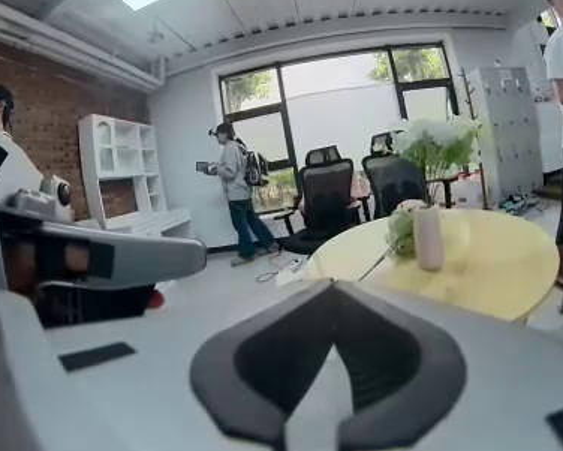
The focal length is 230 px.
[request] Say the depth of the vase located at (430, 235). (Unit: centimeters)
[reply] 37.4
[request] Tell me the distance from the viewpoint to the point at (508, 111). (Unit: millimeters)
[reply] 1693
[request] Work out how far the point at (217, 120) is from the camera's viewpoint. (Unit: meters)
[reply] 2.974
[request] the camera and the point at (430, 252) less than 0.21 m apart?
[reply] no
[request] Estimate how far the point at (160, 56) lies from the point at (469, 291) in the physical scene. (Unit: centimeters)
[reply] 393.9
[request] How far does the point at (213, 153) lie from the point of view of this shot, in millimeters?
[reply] 3075
